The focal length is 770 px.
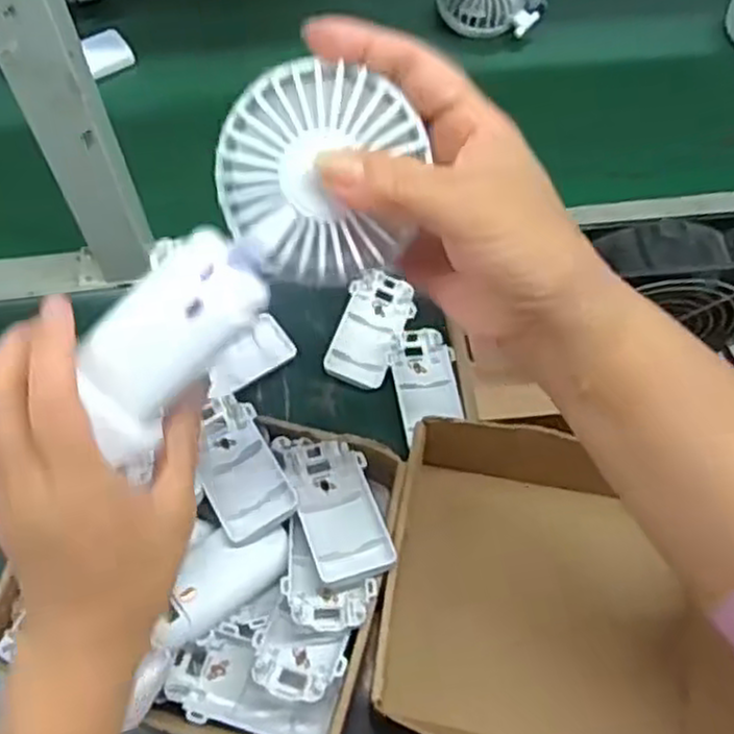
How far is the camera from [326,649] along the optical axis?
0.43m

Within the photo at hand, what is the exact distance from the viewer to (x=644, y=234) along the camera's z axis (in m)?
0.44

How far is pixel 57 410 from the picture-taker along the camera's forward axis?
0.30m

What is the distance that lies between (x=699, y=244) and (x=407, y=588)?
0.916 feet

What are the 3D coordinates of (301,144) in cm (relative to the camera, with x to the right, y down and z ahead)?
(-2.5, -8.4, 29.1)

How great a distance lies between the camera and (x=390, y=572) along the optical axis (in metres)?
0.45

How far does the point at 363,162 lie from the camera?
11.08 inches

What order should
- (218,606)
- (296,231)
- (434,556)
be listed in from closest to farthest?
(296,231)
(218,606)
(434,556)

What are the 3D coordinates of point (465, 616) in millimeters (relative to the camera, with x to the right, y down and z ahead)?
(65, 165, 510)

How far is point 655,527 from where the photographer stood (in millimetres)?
356

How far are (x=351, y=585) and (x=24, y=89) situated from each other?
341mm

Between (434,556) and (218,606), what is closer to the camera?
(218,606)

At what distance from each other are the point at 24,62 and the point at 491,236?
0.976ft

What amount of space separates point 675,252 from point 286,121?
0.24 m

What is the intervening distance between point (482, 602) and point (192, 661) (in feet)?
0.62

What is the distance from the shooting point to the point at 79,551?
0.31 meters

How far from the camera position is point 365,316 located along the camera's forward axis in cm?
58.9

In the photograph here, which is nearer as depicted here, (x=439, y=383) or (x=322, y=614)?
(x=322, y=614)

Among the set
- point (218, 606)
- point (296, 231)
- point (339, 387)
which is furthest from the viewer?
point (339, 387)

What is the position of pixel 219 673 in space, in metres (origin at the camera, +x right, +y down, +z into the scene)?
(-0.085, 0.176, 0.444)

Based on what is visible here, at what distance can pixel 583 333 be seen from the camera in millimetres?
306

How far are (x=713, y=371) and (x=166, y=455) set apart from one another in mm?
235

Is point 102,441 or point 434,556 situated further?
point 434,556
